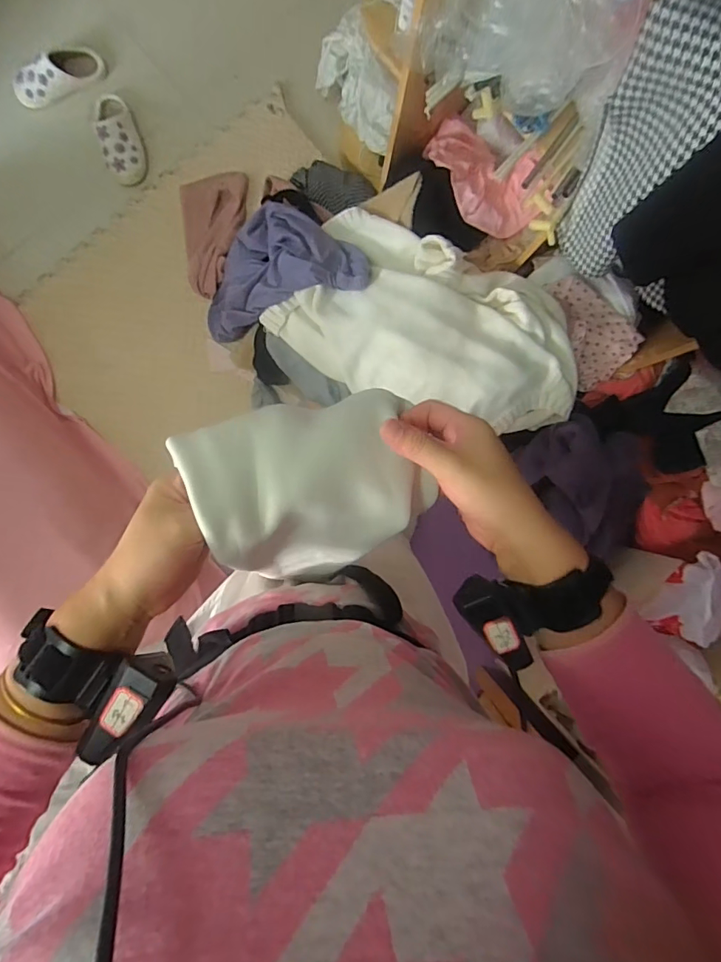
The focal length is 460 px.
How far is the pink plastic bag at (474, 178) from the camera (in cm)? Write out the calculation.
Endpoints: (423, 155), (537, 206)
True size ~ 32.3 cm
Size in the image = sqrt((537 - 423)**2 + (206 - 155)**2) = 125 px
Distance = focal length * true size / size in the image = 460 * 32.3 / 125 = 118.9 cm
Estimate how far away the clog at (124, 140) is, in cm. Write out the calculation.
Endpoints: (104, 94), (136, 186)
True size ~ 28.3 cm
Size in the image = sqrt((136 - 104)**2 + (186 - 94)**2) = 97 px
Distance = focal length * true size / size in the image = 460 * 28.3 / 97 = 134.2 cm
